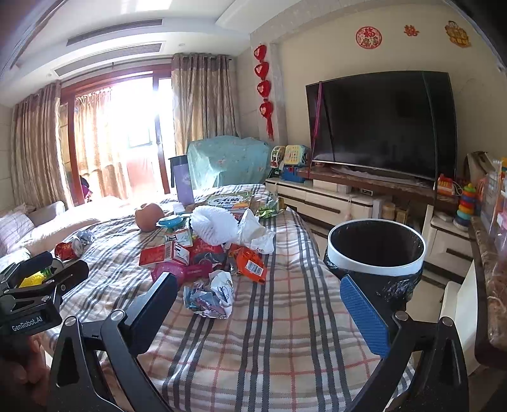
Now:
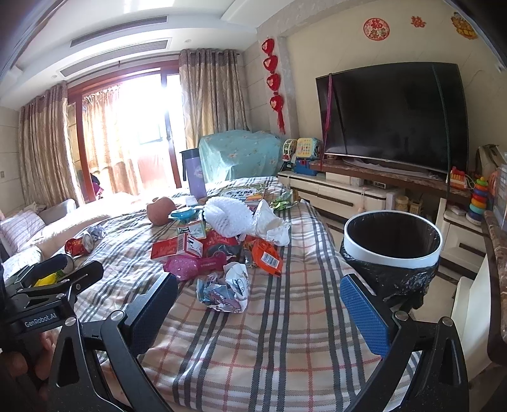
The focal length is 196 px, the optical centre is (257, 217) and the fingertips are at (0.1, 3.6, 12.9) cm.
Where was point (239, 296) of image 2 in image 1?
[224, 302]
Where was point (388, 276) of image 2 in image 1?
[370, 284]
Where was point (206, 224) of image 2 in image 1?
[193, 232]
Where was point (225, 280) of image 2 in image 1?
[210, 287]
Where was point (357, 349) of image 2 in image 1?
[338, 354]
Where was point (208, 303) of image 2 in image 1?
[194, 309]
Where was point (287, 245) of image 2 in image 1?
[272, 253]
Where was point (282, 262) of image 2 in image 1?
[266, 270]
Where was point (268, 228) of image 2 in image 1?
[253, 237]
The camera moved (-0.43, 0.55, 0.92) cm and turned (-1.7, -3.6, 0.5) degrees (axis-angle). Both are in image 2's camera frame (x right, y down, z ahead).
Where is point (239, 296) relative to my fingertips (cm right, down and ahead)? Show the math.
Match in image 1: (224, 302)
Lens distortion: small
Corrected for the turn = (224, 302) rotated by (1.7, 3.6, -0.5) degrees = (238, 295)
Shift in x = 238 - 239 = -1 px, too small to triangulate
Depth ≈ 20.6 cm
Right of the camera ≈ -2.0 cm
Down from the camera ≈ 8.8 cm
Offset = (right, down, depth) - fingertips = (-2.0, 8.8, 20.6) - (0.1, 3.6, 12.9) = (-2.1, 5.2, 7.7) cm
Would closing now pinch that exact spot? no
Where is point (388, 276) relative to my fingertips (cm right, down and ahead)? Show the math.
Match in image 1: (370, 284)
Lens distortion: too large to triangulate
Depth ≈ 21.8 cm
Right of the camera ≈ 18.3 cm
Down from the camera ≈ 8.2 cm
Offset = (right, down, depth) - fingertips = (18.3, 8.2, 21.8) - (0.1, 3.6, 12.9) = (18.2, 4.6, 8.9) cm
Would closing now pinch that exact spot? no
